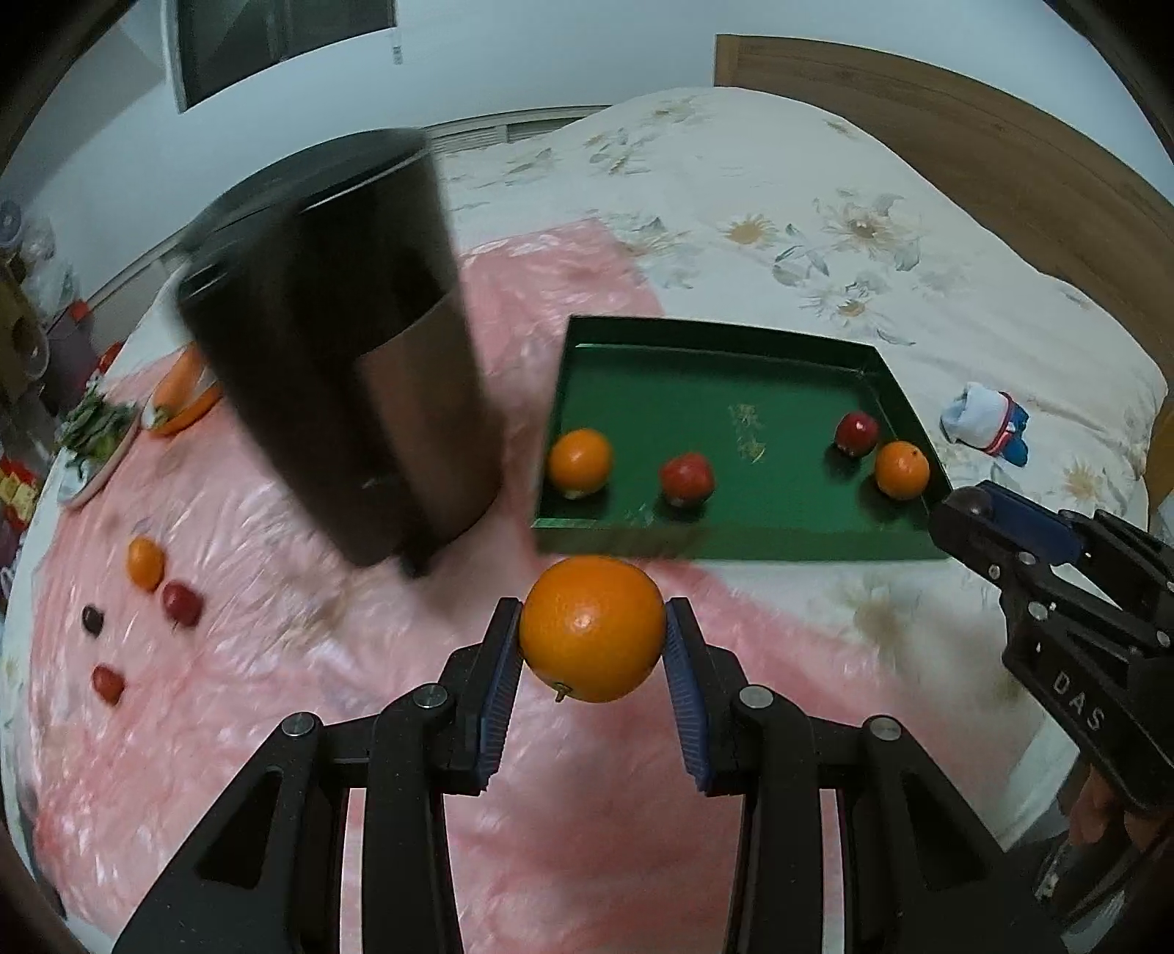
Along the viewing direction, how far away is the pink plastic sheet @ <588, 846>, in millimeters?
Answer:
151mm
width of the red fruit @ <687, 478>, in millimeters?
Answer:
33mm
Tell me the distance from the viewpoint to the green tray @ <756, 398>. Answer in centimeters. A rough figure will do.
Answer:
35cm
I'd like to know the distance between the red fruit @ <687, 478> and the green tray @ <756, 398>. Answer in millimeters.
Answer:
136mm
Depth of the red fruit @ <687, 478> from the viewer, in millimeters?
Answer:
266mm
